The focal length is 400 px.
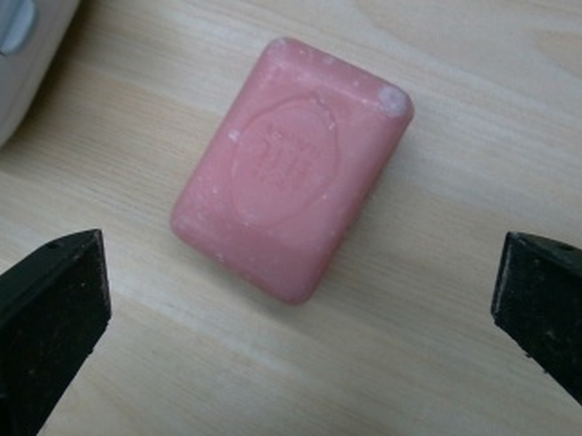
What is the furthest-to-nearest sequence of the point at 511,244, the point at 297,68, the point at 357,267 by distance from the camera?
the point at 357,267
the point at 297,68
the point at 511,244

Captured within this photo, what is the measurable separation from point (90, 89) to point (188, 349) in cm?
11.7

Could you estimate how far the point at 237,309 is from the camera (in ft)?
0.49

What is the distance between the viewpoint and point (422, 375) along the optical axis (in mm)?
139

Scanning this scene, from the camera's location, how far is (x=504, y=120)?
144 mm

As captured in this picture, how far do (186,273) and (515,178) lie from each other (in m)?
0.12

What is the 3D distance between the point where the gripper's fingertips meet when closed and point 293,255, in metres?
0.008

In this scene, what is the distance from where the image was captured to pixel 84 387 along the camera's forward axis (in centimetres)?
15.2

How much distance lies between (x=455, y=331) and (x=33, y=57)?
17.5cm

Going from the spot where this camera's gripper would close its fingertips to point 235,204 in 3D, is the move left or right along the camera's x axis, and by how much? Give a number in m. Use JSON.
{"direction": "left", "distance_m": 0.018}

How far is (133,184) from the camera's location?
158 mm

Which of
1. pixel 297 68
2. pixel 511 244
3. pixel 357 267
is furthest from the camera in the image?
pixel 357 267

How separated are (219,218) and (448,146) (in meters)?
0.09

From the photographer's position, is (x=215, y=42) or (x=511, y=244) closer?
(x=511, y=244)

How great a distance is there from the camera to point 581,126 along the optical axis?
141 millimetres

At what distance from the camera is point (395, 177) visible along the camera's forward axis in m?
0.15

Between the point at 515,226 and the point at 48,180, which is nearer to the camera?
the point at 515,226

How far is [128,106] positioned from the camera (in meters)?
0.16

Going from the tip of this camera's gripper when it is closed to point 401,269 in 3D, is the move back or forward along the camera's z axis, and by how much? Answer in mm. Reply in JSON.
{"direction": "forward", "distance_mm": 31}

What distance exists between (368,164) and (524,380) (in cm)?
9.0

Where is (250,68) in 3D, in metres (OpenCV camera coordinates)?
(-0.017, -0.060, 0.157)

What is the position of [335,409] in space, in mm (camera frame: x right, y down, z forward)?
(16, 68, 142)

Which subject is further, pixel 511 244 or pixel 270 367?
pixel 270 367

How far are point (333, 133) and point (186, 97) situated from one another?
71mm

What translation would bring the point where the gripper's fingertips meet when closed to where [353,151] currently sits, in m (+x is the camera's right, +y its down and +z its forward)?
(0.018, -0.026, 0.007)

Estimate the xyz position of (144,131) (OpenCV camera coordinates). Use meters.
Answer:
(-0.061, -0.036, 0.159)

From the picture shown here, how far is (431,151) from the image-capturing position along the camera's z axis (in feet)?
0.48
